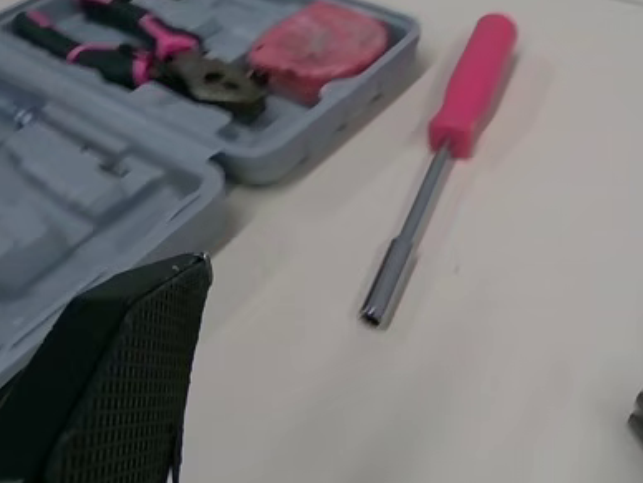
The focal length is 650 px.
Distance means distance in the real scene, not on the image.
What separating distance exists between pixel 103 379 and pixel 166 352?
0.060ft

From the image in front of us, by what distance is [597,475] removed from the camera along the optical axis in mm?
168

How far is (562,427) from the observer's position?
17.9 centimetres

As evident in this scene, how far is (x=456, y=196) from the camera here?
24.3 cm

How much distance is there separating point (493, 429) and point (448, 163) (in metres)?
0.110

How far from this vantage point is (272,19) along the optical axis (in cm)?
33.2

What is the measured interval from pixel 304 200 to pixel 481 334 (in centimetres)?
8.7

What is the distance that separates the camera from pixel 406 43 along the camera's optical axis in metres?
0.289

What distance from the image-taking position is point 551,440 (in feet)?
0.580

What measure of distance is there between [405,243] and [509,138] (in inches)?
2.81

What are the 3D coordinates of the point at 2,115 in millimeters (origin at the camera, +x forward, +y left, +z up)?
(303, 142, 57)

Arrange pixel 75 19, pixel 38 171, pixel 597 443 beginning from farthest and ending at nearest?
pixel 75 19 > pixel 38 171 > pixel 597 443

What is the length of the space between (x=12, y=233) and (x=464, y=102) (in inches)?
6.94

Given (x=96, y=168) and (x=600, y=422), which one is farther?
(x=96, y=168)

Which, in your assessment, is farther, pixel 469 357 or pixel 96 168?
pixel 96 168

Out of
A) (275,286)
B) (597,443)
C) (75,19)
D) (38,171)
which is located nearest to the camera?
(597,443)

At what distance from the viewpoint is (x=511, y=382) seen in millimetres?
191

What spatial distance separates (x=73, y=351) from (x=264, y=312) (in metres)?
0.149

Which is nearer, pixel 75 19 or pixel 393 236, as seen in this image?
pixel 393 236

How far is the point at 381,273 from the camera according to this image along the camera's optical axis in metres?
0.219

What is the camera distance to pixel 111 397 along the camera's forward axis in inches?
2.75

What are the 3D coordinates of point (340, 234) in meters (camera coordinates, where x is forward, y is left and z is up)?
(0.238, -0.007, 0.003)

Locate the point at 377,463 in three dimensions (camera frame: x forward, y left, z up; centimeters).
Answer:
(18.0, -1.5, -6.0)
